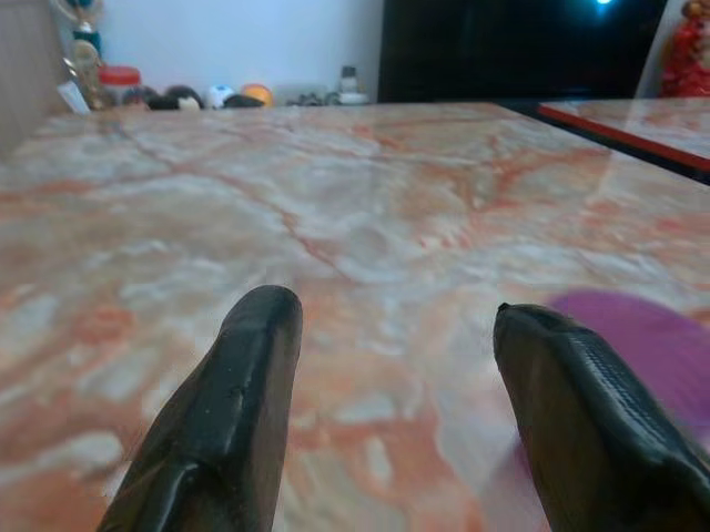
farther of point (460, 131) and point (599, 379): point (460, 131)
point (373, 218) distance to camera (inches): 18
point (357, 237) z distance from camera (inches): 17
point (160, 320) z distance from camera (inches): 12
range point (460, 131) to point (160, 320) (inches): 25
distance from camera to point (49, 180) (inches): 21
